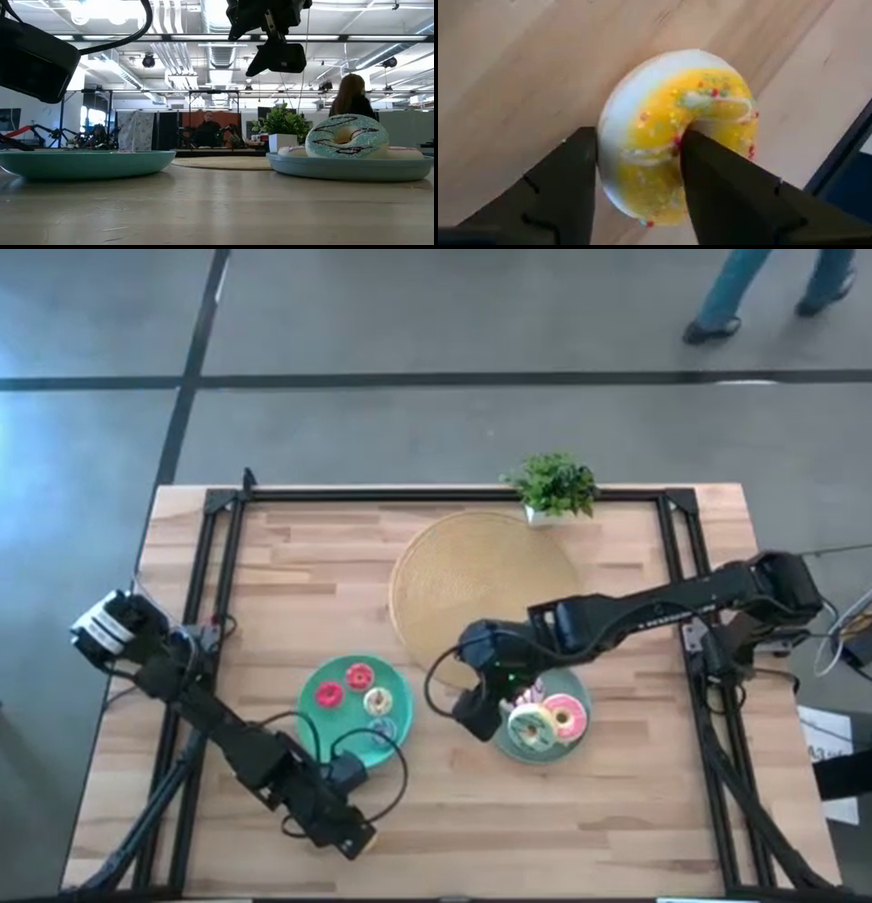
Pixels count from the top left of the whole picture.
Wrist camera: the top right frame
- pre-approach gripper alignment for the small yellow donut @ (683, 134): right: 1 cm, then up: 1 cm
